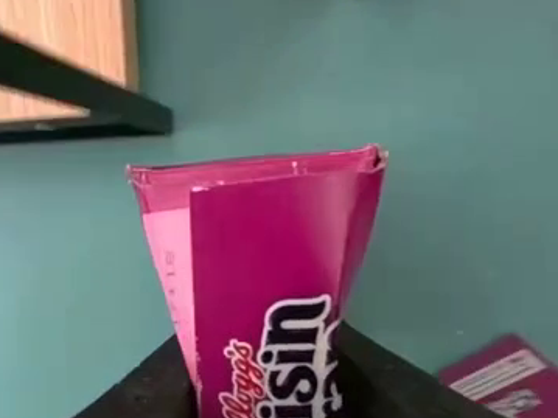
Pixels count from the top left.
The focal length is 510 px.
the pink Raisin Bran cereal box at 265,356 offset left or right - left by 0.003m
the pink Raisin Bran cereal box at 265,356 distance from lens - 0.074m
